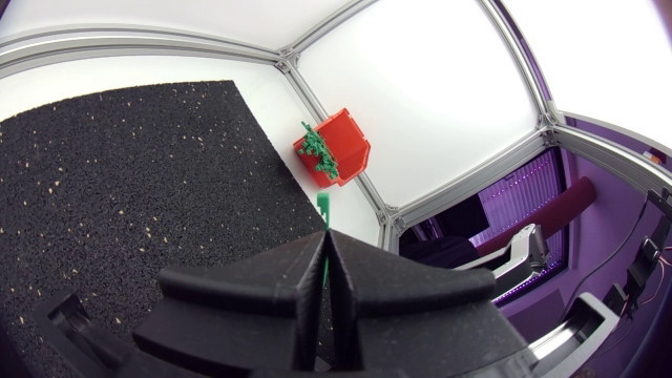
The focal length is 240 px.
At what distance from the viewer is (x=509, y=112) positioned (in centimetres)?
64.0

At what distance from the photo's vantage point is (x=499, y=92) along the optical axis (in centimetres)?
63.1

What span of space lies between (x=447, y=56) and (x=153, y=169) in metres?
0.828

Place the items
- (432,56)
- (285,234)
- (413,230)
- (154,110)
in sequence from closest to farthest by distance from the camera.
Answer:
(154,110) < (285,234) < (432,56) < (413,230)

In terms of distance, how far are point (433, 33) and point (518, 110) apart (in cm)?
40.9

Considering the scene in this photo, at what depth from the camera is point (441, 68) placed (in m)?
0.669

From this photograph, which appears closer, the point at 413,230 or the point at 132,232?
the point at 132,232

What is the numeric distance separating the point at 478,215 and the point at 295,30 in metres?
2.012

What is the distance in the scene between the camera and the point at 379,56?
0.712 metres

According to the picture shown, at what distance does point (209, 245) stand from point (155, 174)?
0.106m

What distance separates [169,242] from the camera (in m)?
0.209

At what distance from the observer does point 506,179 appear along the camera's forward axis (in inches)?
84.45

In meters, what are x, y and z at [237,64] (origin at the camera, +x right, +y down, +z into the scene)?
(-0.228, -0.275, 0.542)

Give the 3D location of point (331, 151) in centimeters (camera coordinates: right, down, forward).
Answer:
(1.6, -6.0, 73.5)

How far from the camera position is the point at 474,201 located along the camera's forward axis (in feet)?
5.776

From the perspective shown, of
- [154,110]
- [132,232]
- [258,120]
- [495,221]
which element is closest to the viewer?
[132,232]

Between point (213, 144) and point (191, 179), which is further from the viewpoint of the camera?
point (213, 144)

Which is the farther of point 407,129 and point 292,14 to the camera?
point 407,129

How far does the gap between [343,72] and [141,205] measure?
723 mm

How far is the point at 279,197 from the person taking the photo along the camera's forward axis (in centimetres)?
41.7

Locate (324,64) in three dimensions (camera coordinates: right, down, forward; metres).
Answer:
(-0.004, -0.369, 0.768)

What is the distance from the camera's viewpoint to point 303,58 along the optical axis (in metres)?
0.777

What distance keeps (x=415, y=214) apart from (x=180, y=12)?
91.3 centimetres
